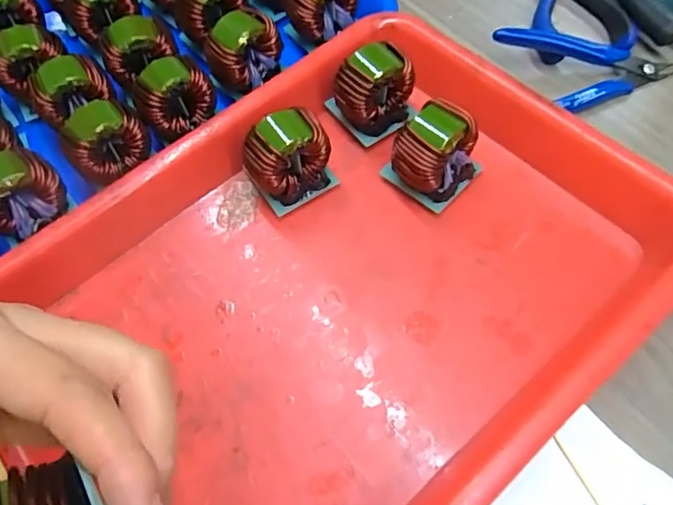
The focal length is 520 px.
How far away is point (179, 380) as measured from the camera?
10.71 inches

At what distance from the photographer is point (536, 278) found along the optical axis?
29.3 cm

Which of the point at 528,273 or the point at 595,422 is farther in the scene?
the point at 528,273

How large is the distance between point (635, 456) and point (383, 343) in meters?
0.130

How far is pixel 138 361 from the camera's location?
0.465ft

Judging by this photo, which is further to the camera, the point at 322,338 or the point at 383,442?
the point at 322,338

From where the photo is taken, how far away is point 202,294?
297 mm

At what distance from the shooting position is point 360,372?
27.2 centimetres

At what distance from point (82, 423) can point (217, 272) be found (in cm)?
18.6

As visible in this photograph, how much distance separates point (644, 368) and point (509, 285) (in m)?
0.077

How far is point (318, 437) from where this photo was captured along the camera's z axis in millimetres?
256

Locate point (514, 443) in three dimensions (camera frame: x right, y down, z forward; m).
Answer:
(0.074, 0.080, 0.218)

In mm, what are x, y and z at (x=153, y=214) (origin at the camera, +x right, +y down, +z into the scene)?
(-112, -22, 314)

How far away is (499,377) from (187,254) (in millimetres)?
189

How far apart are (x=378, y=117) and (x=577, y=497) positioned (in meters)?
0.237

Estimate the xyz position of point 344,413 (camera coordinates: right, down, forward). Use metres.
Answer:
(0.003, 0.082, 0.262)

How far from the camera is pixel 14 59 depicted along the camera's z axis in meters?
0.342

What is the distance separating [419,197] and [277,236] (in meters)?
0.089

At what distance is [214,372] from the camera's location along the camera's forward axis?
0.897 ft

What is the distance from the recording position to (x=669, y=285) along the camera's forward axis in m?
0.251

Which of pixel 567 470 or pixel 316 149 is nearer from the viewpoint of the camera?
pixel 567 470
